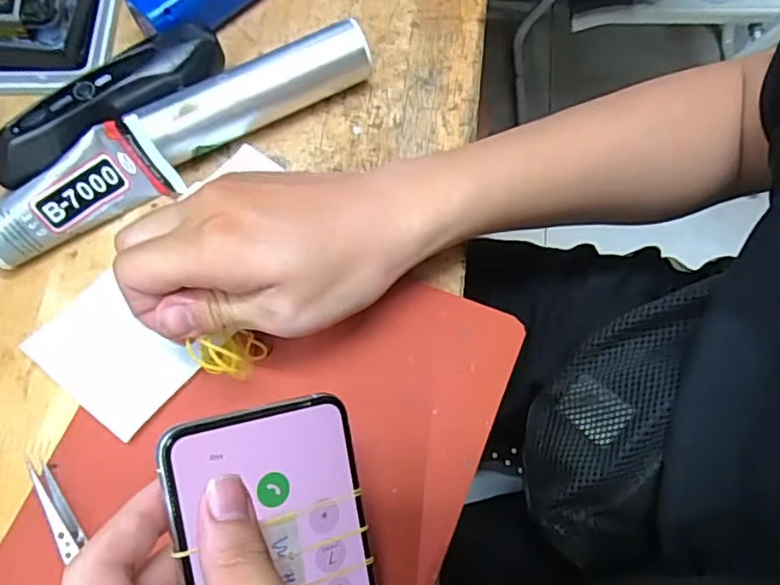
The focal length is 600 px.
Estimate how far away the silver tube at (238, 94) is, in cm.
34.9
